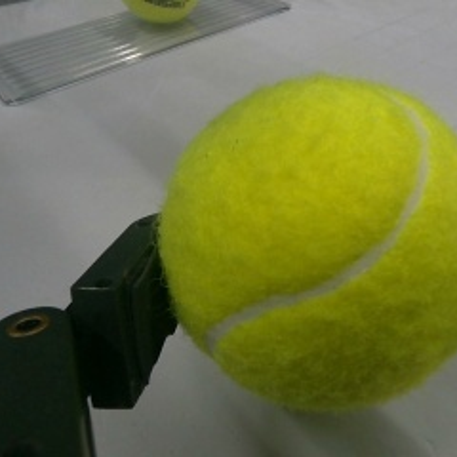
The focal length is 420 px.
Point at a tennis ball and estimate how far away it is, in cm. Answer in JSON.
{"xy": [324, 246], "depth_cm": 4.9}
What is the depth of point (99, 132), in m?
0.225
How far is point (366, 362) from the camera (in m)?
0.055
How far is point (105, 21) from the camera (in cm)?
33.9
